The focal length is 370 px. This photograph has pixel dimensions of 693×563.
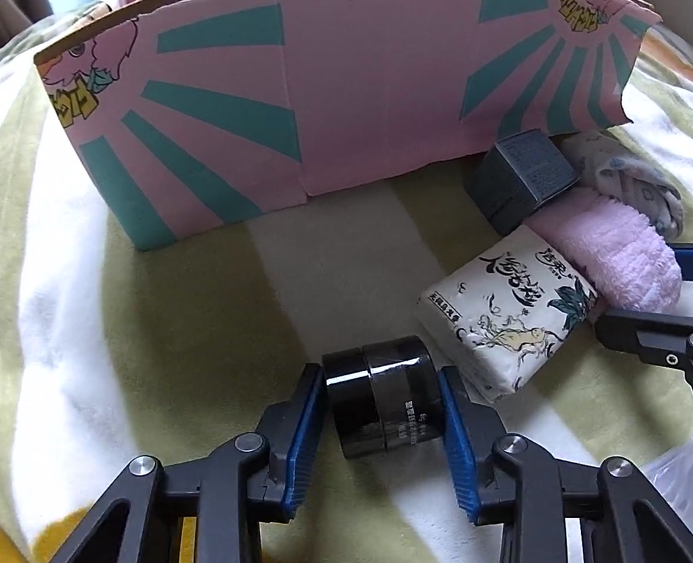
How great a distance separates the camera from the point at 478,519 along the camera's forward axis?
0.201ft

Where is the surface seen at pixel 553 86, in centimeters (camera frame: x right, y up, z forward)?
(10.8, 10.5, 15.1)

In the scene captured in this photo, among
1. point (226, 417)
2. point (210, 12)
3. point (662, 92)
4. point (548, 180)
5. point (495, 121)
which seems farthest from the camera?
point (662, 92)

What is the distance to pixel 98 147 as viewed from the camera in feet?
0.334

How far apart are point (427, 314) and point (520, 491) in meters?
0.075

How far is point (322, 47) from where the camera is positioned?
0.344 feet

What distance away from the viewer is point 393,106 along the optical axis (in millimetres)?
135

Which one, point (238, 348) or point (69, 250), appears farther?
point (69, 250)

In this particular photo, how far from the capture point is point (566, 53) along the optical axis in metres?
0.133

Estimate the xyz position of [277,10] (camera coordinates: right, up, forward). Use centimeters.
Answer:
(-2.3, 8.3, 8.9)

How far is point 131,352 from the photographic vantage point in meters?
0.122

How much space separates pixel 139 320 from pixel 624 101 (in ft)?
1.211

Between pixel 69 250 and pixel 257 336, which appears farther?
pixel 69 250

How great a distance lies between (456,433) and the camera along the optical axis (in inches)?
3.27

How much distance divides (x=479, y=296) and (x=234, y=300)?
0.297 feet

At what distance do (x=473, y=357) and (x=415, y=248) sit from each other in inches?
2.28

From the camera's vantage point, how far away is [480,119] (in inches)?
6.15
